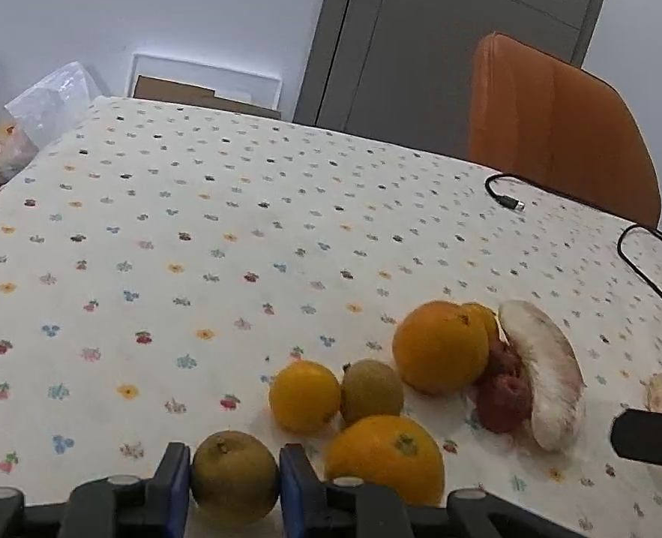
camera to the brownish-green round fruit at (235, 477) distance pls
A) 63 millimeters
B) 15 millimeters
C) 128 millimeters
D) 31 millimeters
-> C
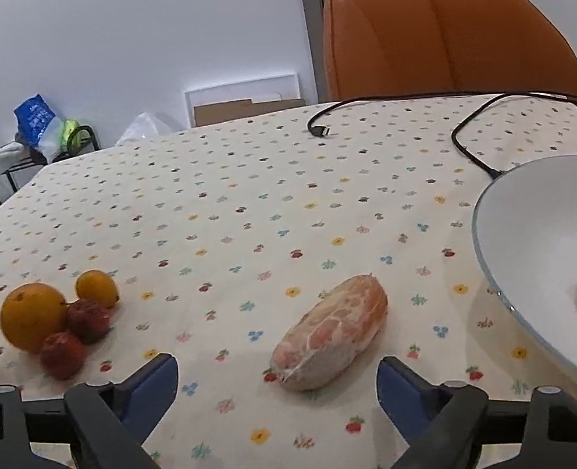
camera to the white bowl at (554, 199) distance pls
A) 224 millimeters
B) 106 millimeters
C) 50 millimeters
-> A
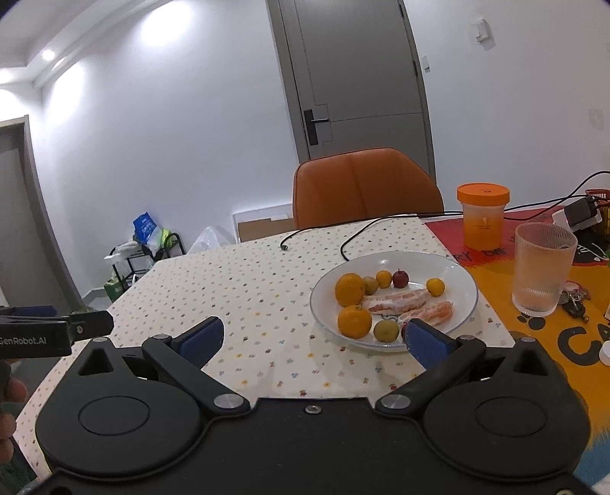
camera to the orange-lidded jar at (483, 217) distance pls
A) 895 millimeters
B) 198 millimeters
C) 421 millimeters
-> C
